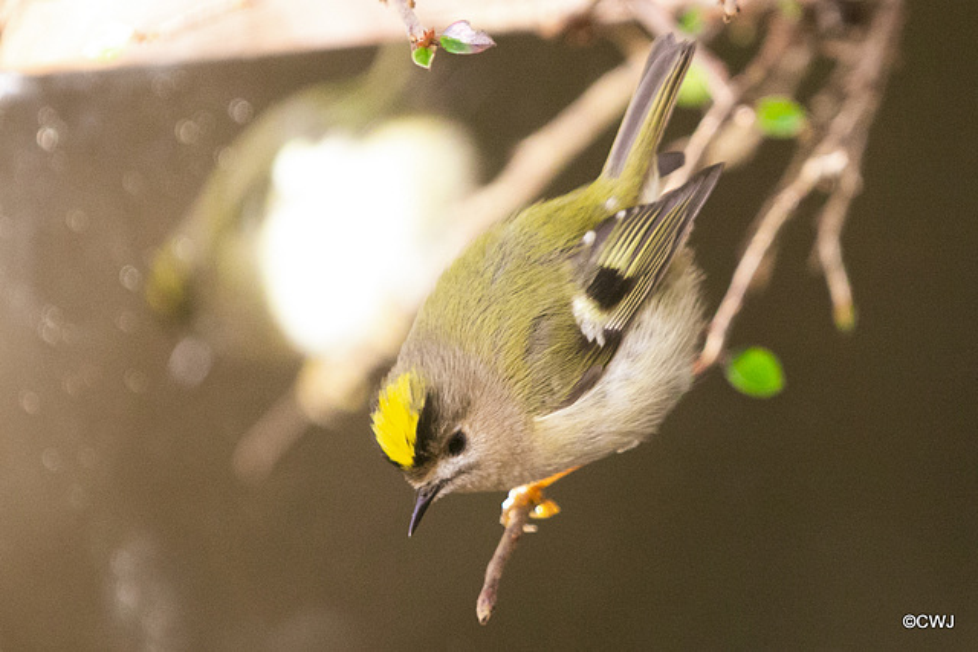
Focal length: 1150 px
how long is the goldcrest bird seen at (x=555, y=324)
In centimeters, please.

8.6 cm

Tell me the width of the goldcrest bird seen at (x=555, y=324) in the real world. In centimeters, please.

3.9 cm

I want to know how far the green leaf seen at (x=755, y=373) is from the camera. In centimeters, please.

19.1 cm

